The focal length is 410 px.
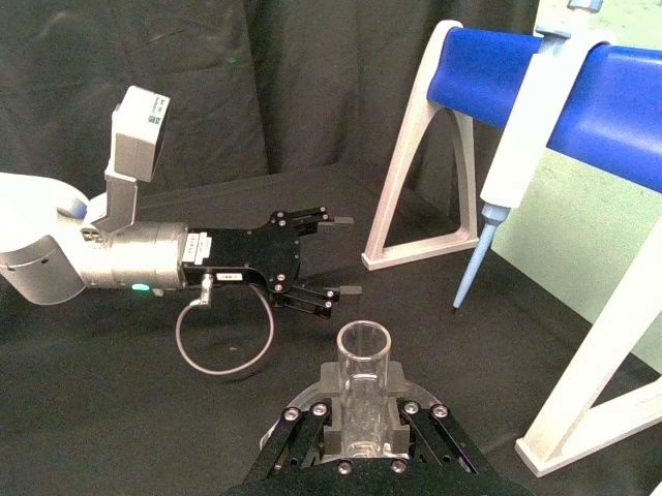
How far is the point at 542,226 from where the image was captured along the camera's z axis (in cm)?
81.2

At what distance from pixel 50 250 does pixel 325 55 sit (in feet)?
1.788

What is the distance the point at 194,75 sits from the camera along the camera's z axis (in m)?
0.633

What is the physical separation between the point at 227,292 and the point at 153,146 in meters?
0.265

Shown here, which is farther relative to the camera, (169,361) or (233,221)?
(233,221)

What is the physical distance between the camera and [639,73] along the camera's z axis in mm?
234

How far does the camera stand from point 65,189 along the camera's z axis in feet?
1.139

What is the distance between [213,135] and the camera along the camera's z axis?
0.691 meters

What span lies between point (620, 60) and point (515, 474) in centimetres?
29.0

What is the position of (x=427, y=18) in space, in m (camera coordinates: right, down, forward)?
(0.163, -0.389, 0.679)

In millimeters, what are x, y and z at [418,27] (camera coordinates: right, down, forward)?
(149, -376, 685)

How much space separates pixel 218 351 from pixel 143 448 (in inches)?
4.15

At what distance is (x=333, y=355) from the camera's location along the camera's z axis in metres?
0.394

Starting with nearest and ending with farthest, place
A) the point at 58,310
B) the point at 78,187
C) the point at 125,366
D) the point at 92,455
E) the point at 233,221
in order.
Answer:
1. the point at 92,455
2. the point at 125,366
3. the point at 58,310
4. the point at 233,221
5. the point at 78,187

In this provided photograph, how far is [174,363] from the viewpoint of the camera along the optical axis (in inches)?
15.33

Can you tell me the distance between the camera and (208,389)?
1.193 feet

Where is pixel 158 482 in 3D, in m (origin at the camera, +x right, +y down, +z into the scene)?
(-0.126, 0.172, 0.296)

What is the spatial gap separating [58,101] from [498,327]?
0.679 meters

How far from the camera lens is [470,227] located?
0.537 meters

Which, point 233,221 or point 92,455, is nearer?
point 92,455

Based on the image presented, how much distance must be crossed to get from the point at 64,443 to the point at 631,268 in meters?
0.421

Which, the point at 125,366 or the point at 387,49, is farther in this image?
the point at 387,49

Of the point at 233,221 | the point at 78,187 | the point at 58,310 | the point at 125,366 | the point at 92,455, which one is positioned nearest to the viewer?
the point at 92,455
